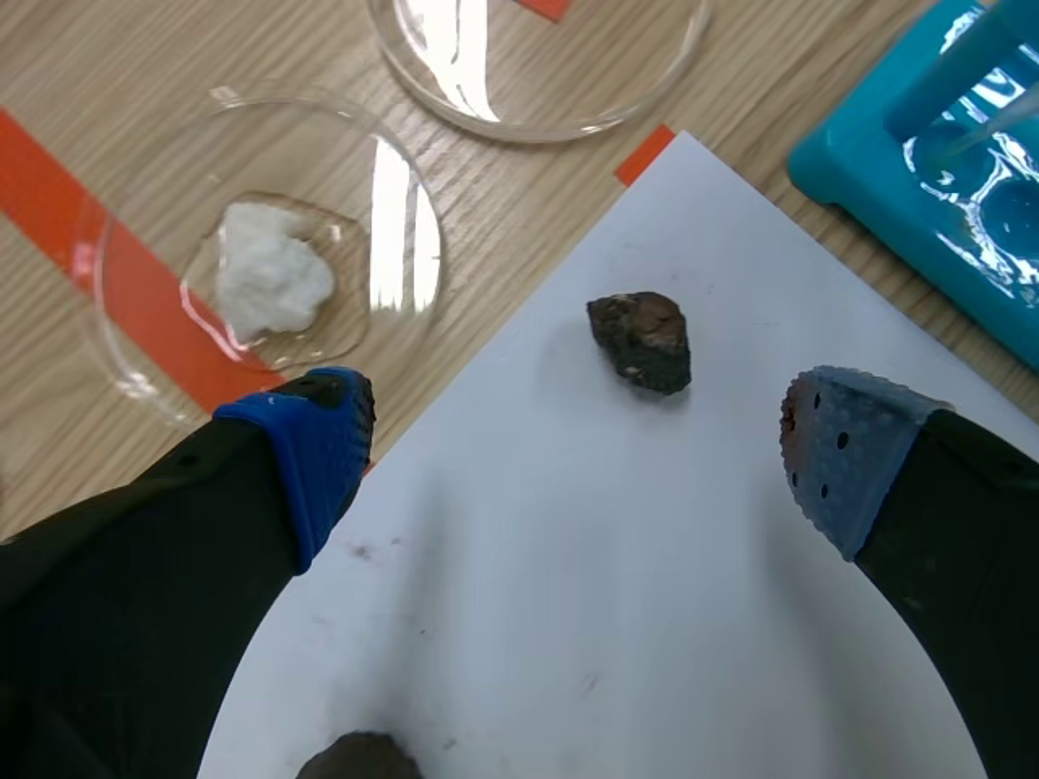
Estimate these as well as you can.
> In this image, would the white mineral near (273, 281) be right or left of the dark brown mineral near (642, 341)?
left
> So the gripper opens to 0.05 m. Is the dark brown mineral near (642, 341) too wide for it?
no
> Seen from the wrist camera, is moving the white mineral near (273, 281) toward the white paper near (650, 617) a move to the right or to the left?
right
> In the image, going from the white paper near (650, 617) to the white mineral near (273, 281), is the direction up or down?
up
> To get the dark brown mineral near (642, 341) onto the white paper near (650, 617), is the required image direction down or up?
down
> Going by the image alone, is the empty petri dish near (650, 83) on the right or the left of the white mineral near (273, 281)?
right
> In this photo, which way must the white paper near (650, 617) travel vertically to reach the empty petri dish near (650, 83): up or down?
up
